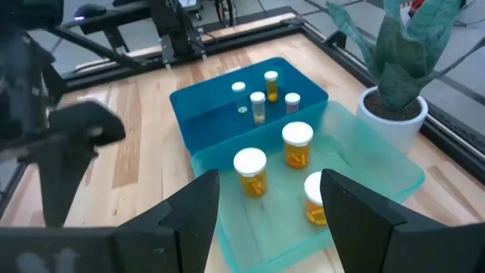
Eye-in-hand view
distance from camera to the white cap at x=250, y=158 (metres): 0.339
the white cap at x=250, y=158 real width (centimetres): 4.5
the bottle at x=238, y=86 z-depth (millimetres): 485
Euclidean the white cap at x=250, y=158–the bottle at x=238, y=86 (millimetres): 198
